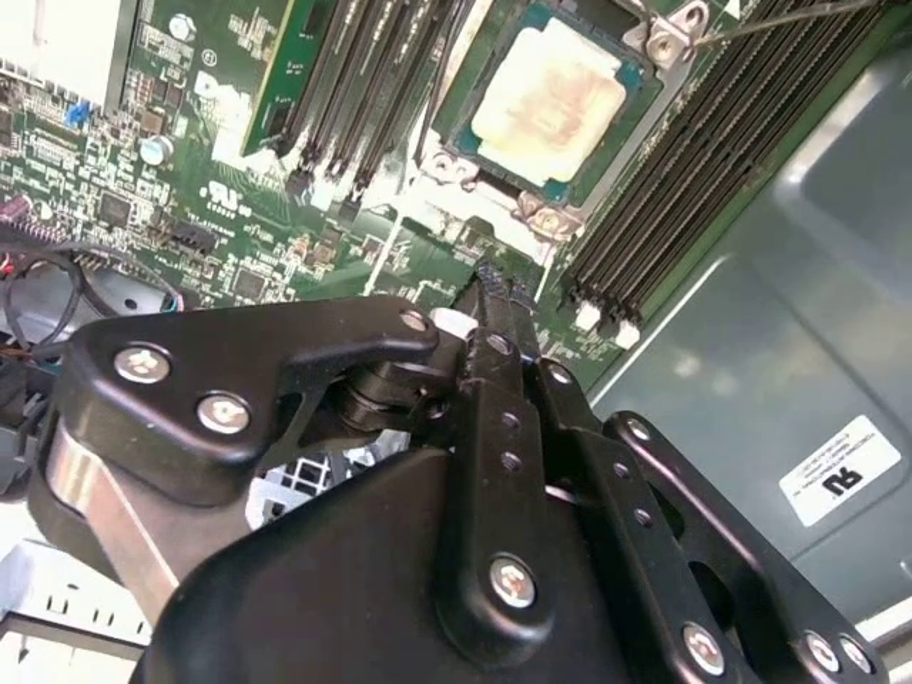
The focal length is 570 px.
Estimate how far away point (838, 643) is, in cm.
8.3
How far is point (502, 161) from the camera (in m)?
0.205
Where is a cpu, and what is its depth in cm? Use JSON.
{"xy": [549, 106], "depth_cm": 19.3}
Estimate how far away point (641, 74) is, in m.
0.190
